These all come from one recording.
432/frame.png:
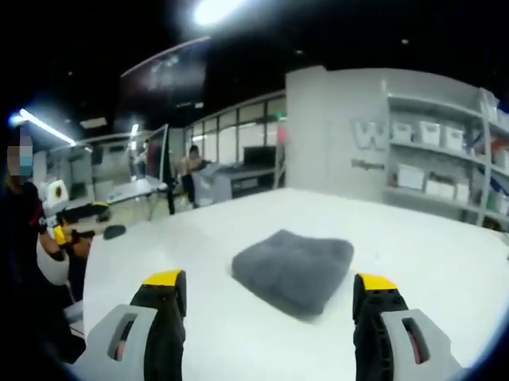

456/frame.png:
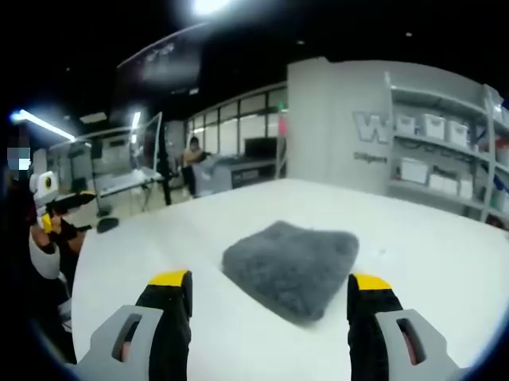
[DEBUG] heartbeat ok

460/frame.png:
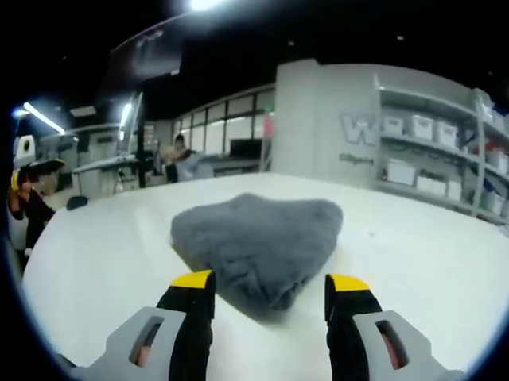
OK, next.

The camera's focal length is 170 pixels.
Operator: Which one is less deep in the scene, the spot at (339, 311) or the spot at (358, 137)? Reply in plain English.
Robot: The spot at (339, 311) is the nearer one.
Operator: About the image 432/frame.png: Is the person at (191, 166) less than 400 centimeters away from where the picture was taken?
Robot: yep
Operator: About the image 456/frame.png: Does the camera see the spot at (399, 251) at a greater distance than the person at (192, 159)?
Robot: nope
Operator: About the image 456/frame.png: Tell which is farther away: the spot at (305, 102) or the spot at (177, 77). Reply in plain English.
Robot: The spot at (305, 102) is more distant.
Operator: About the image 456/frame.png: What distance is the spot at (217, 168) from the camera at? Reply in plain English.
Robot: The spot at (217, 168) sits about 226.7 centimeters away.
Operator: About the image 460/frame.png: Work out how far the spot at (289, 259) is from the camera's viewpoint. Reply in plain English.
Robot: 13.9 centimeters from the camera.
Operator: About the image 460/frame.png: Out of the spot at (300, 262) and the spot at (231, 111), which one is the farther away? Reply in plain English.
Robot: I'd go with the spot at (231, 111).
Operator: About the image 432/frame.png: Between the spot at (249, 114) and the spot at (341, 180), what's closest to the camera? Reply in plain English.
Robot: The spot at (341, 180), by the look of it.
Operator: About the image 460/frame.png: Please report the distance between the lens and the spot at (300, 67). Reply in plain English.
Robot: It's 219.6 centimeters away.
